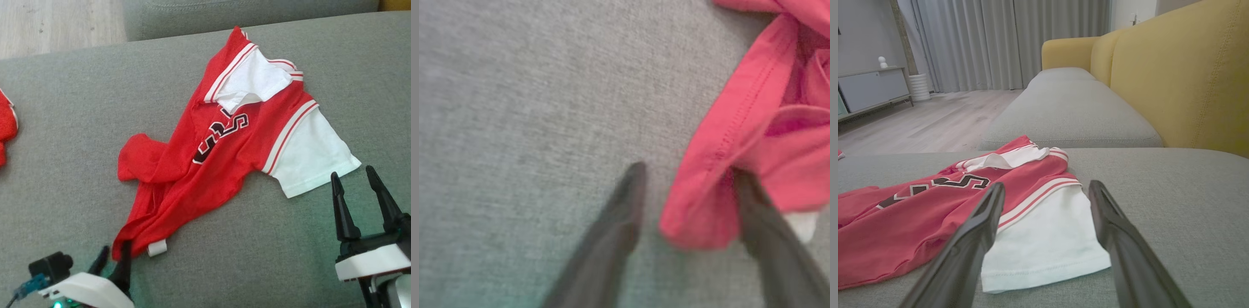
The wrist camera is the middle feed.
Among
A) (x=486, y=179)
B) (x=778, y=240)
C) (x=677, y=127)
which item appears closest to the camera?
(x=778, y=240)

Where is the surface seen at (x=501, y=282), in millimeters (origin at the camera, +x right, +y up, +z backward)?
(-34, -36, -88)

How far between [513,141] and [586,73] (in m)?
0.04

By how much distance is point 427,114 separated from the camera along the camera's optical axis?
0.09 meters

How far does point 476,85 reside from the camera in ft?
0.32

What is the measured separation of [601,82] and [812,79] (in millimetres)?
104

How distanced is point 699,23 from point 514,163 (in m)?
0.10

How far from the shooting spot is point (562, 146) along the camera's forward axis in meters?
0.10

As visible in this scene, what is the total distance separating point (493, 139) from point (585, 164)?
0.03 meters

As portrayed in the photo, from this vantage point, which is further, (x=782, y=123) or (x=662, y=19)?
(x=662, y=19)

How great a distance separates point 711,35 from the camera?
0.13 m

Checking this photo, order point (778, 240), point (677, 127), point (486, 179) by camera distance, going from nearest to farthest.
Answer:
point (778, 240), point (486, 179), point (677, 127)

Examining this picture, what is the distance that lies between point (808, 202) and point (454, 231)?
0.12 m

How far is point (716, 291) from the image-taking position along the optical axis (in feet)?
0.35

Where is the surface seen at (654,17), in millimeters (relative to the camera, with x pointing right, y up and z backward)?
(14, 62, -125)

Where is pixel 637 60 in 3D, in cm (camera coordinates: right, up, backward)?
(0.5, 3.9, -11.7)

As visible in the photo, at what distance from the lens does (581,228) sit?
9.6cm

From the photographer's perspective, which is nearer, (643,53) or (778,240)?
(778,240)

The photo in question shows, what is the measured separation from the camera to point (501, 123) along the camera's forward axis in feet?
0.32

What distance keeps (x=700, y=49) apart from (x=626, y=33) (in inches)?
1.44

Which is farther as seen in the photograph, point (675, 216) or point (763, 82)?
point (763, 82)

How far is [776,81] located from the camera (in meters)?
0.12

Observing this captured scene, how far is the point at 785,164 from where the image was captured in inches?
4.08
